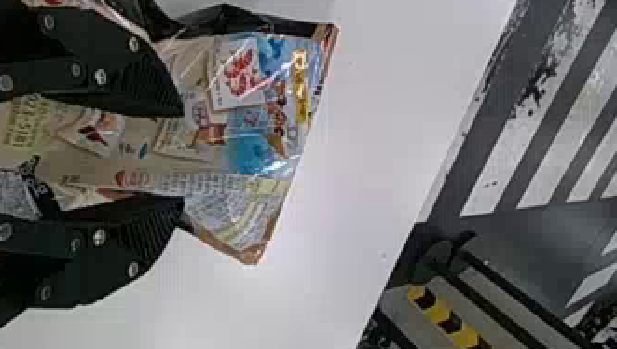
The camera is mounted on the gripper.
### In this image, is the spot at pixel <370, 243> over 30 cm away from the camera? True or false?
true

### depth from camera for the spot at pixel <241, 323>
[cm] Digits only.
42.4

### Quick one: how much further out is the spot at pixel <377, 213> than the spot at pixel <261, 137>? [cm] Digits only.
22.4

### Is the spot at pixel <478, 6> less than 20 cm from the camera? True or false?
false

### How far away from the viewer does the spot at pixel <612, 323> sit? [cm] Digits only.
789.4

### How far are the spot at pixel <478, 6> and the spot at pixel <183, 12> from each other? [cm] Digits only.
29.5

